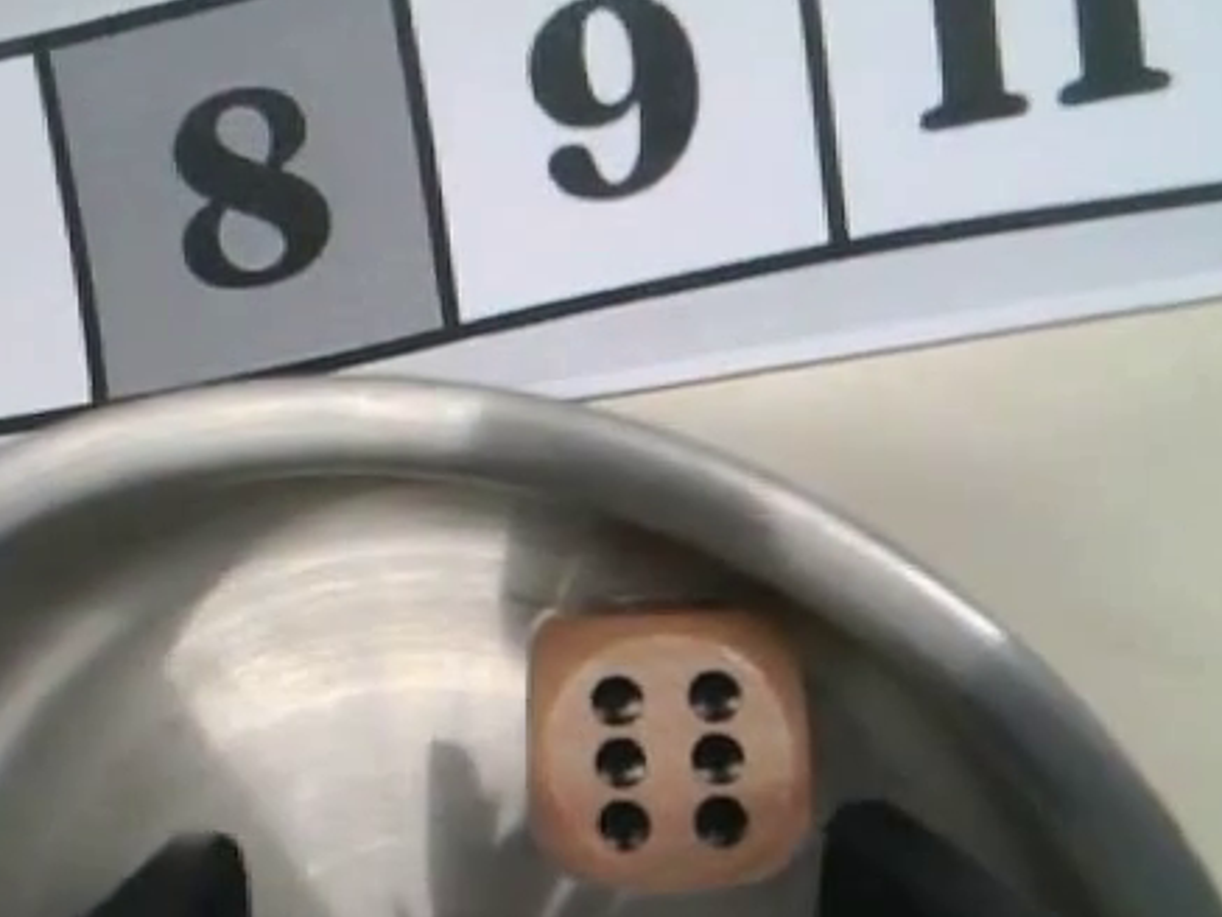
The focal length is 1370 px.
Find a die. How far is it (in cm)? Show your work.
Location: (669, 725)
Endpoints: (664, 610), (673, 892)
Apparent size = √((673 - 664)² + (892 - 610)²) = 282 px
Actual size ≈ 3.0 cm
Depth = focal length · actual size / apparent size = 1370 · 3.0 / 282 = 14.6 cm
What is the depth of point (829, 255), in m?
0.162
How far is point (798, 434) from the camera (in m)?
0.165
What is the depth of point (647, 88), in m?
0.163
